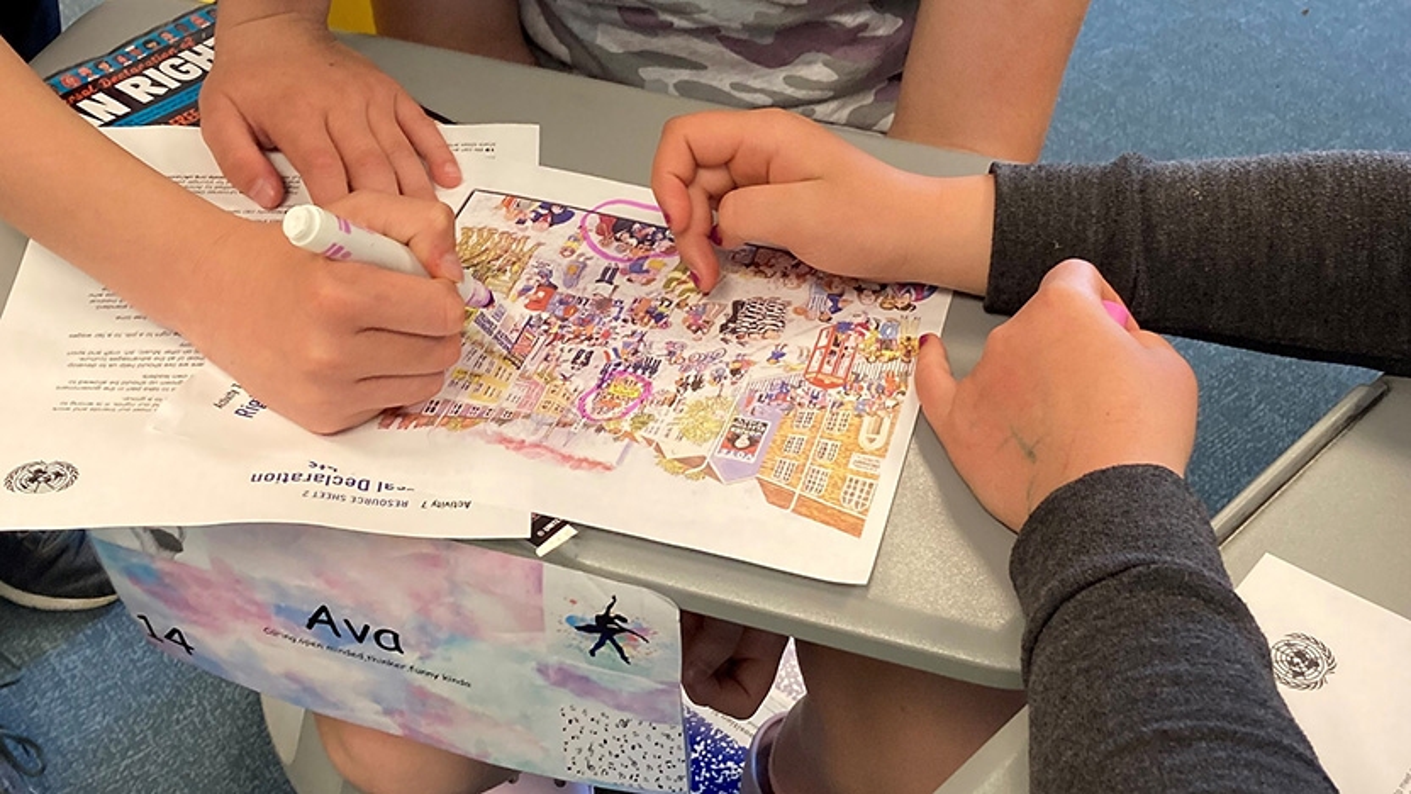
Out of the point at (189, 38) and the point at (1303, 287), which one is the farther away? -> Farther: the point at (189, 38)
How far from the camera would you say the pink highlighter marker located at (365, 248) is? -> The camera is 73.3 centimetres from the pink highlighter marker located at (365, 248).
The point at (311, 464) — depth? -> About 73.6 centimetres from the camera.
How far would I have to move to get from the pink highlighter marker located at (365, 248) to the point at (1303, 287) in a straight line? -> Somewhere around 43.1 centimetres.
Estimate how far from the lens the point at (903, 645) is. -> The depth is 68.8 centimetres.
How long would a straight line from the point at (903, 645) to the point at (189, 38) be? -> The distance is about 54.0 centimetres.
